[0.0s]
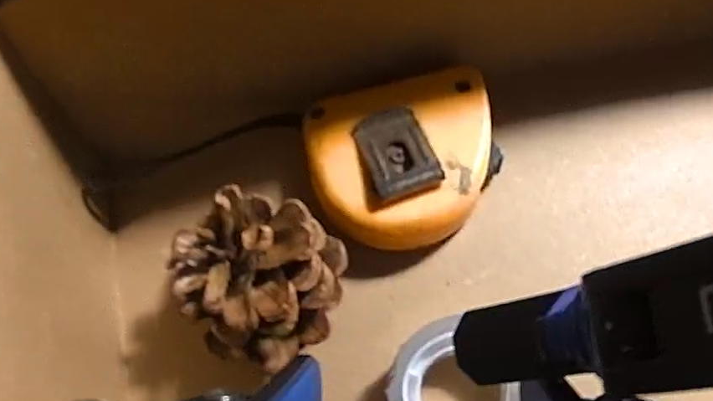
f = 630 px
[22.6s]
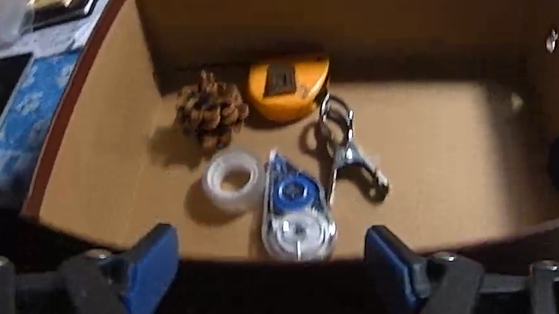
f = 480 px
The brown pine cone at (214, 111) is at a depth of 32.5 cm.
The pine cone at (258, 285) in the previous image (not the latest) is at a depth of 16.5 cm.
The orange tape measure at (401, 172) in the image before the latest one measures 5.9 cm across.
